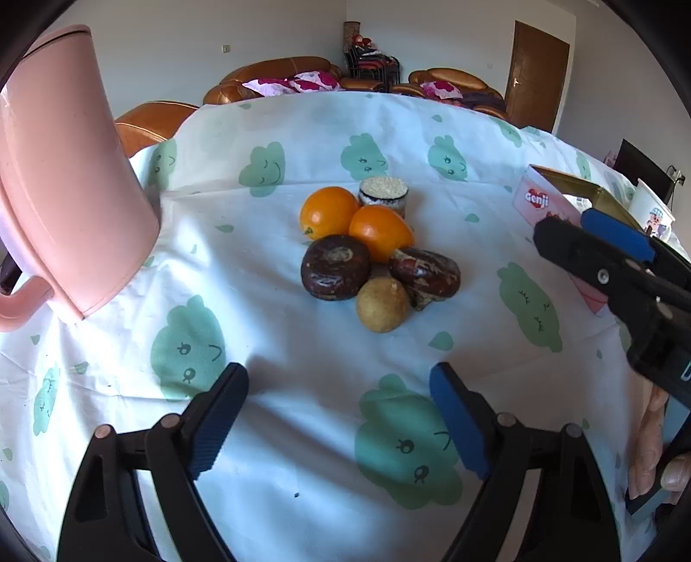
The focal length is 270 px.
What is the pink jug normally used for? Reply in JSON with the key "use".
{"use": "holding and pouring drinks"}

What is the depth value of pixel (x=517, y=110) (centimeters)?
258.0 centimeters

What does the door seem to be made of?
The door seems to be made of wood.

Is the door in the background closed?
Yes, the door in the background is closed.

